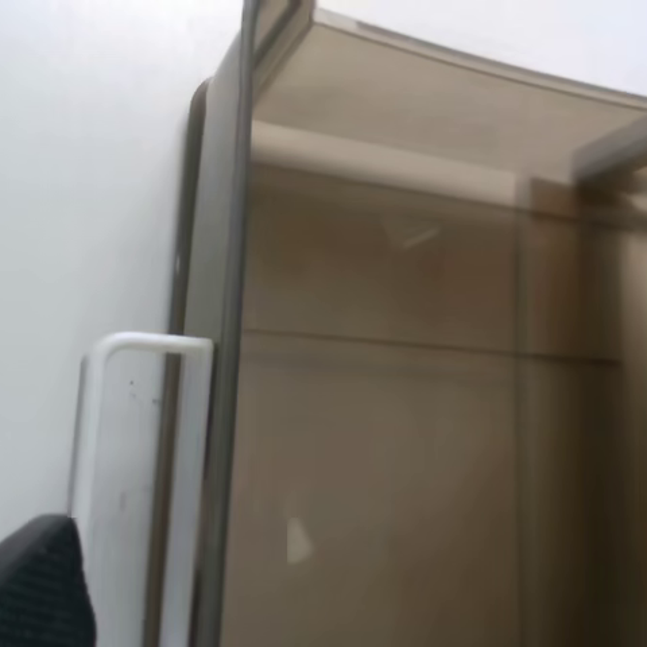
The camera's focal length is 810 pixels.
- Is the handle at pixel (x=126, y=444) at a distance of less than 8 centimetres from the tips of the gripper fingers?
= no
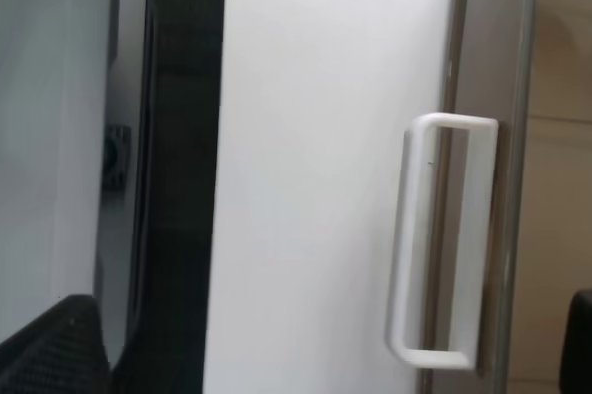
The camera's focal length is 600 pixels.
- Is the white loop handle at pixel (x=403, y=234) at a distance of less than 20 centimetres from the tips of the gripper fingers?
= yes
